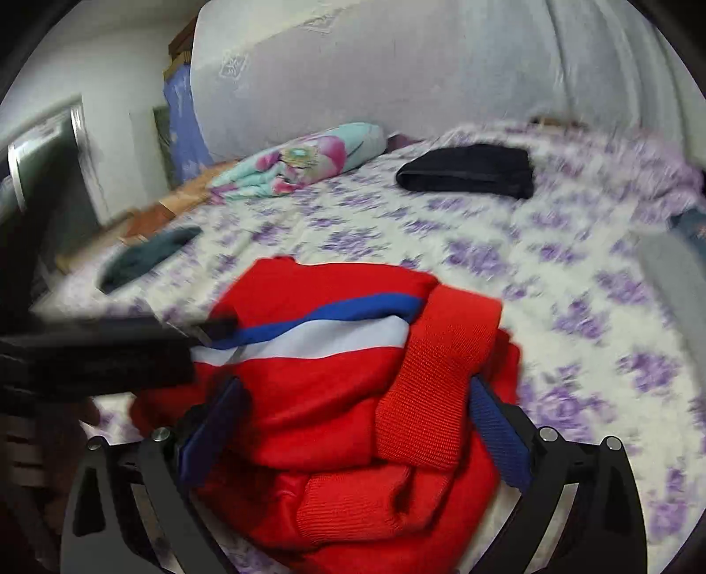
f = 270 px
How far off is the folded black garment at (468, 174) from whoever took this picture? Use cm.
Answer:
40.4 centimetres
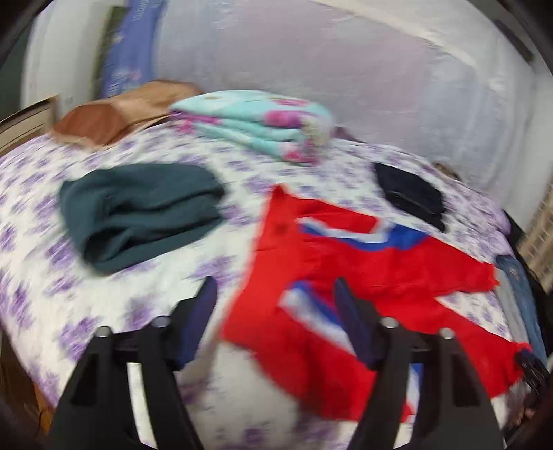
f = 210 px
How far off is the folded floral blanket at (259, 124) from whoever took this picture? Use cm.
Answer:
47.6 centimetres
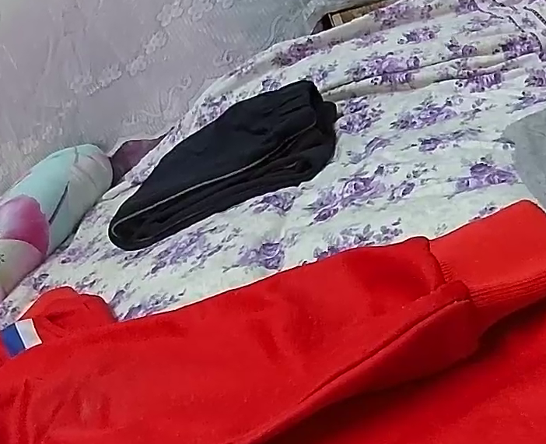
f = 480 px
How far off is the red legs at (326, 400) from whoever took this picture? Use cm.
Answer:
14.6 centimetres
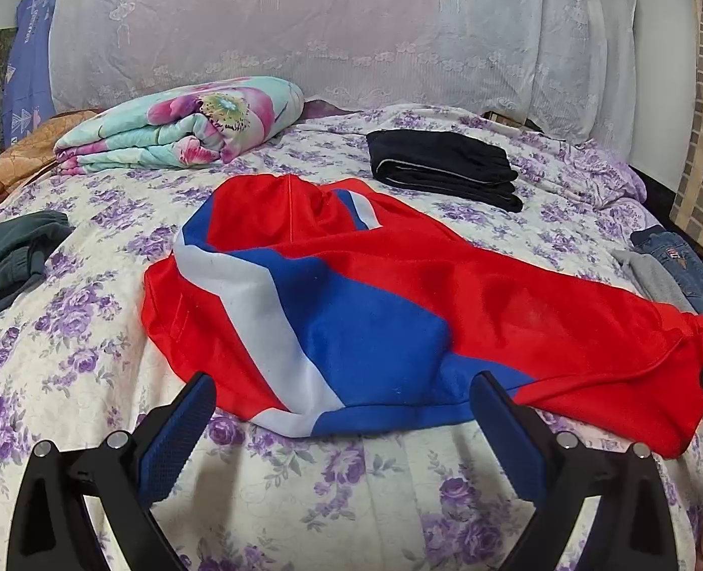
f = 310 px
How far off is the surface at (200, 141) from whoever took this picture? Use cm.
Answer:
37.0 centimetres
